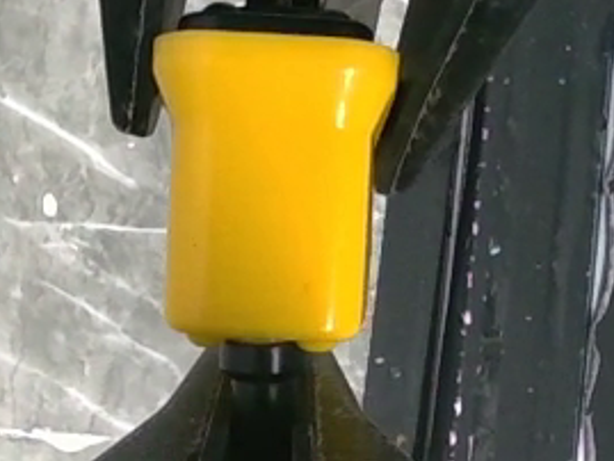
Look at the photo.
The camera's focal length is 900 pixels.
Estimate depth: point (375, 261). Tell me briefly.
Answer:
Estimated at 37.3 cm.
Which has the larger distance to the camera, point (28, 192) or point (243, 320)? Tell me briefly.
Answer:
Point (28, 192) is farther.
What's the as-the-crow-flies distance from point (375, 261) to point (128, 85)? Tell me briefly.
Answer:
The distance is about 26.8 cm.
I'd like the distance from the camera to point (131, 49). Tell me briefly.
Answer:
10.7 cm, roughly.
Relative to the camera, is point (30, 364) nearer than point (265, 101)? True or false?
Answer:
False.
Give me the depth of point (128, 85). Tell me briefly.
Answer:
It's about 11.2 cm away.
Tell me the distance between point (243, 320) and point (131, 49). Tell me briefly.
Answer:
Close to 3.5 cm.
